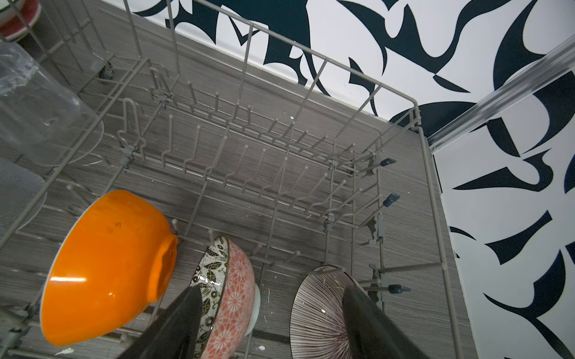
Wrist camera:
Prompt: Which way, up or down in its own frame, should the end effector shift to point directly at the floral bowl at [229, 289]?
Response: It's down.

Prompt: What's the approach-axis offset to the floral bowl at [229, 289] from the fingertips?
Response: Roughly 4.4 cm ahead of the tips.

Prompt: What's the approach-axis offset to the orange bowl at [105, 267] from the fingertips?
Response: Roughly 3.6 cm ahead of the tips.

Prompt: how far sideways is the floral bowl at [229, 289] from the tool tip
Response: For the floral bowl at [229, 289]: 3.8 cm left.

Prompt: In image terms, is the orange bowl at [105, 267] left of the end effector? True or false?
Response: True

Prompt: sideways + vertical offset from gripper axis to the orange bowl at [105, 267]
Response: Go 11.9 cm left and 2.4 cm down.

